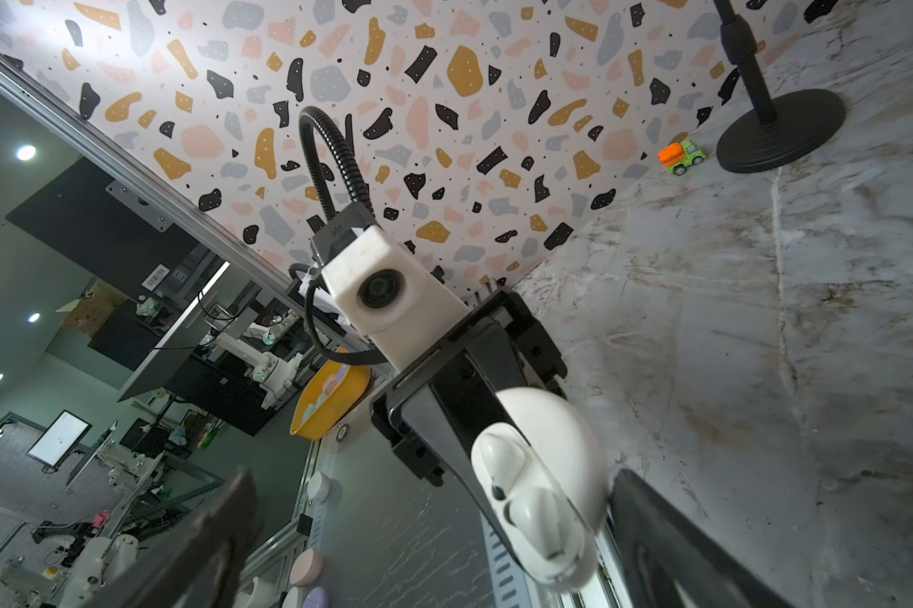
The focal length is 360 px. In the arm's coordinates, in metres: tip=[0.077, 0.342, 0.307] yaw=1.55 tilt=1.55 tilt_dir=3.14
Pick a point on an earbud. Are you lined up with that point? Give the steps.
Earbud: at (502, 455)
Spot straight below the gripper: (503, 542)
Gap right in the picture ~ 0.010 m
Gap up in the picture ~ 0.019 m
Picture right, in the arm's axes = (cos(yaw), sin(yaw)) = (cos(1.55), sin(1.55)) = (0.021, 1.000)
Picture up, in the arm's axes = (-sin(yaw), cos(yaw)) = (-1.000, 0.021)
Move = gap right * picture right + gap up * picture up = 0.010 * (0.021, 1.000) + 0.019 * (-1.000, 0.021) = (-0.019, 0.010) m
Goal = tip + move = (0.077, 0.342) + (-0.019, 0.010) = (0.058, 0.352) m
Distance to move = sqrt((-0.019)**2 + 0.010**2) = 0.021 m
Lined up (within 0.02 m)? 0.021 >= 0.02, so no
